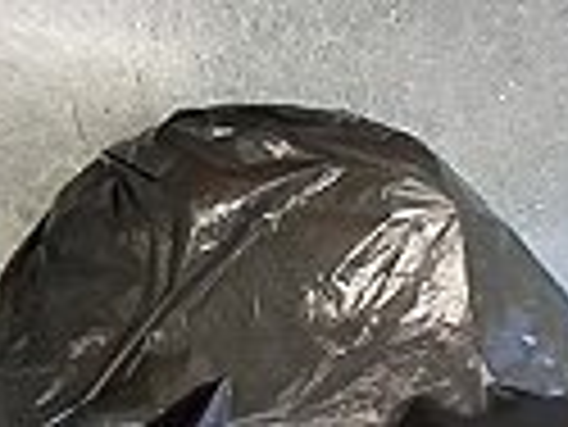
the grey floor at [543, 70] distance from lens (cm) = 49.0
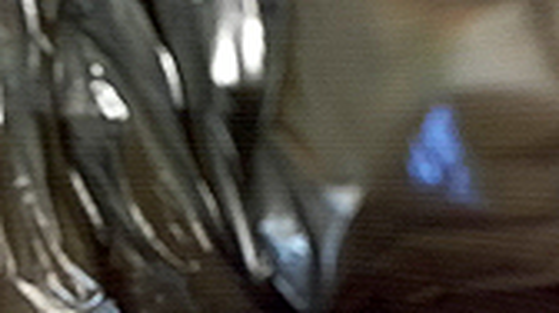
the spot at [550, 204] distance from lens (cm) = 10.2
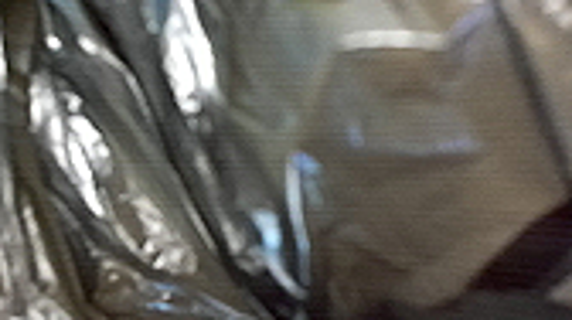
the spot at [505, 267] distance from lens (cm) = 14.4
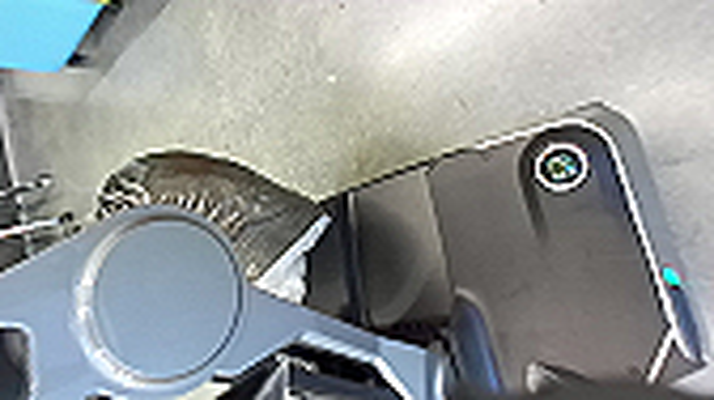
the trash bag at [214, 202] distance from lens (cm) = 47.9
